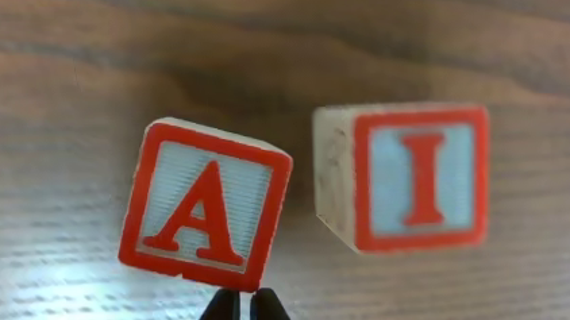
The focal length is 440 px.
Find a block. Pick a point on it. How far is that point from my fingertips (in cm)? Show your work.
Where the fingertips would meet: pixel (238, 310), depth ≈ 9.5 cm
Block: pixel (214, 174), depth ≈ 8.3 cm
Ahead = object depth - fingertip depth = 8.3 - 9.5 = -1.2 cm
Right of the fingertips ≈ -0.4 cm
Down from the fingertips ≈ -3.0 cm
Total distance = √(ahead² + right² + down²) = √((-1.2)² + (-0.4)² + (-3.0)²) = 3.3 cm
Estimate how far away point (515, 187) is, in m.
0.125
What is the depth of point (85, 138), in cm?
11.2
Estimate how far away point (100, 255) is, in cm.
11.5
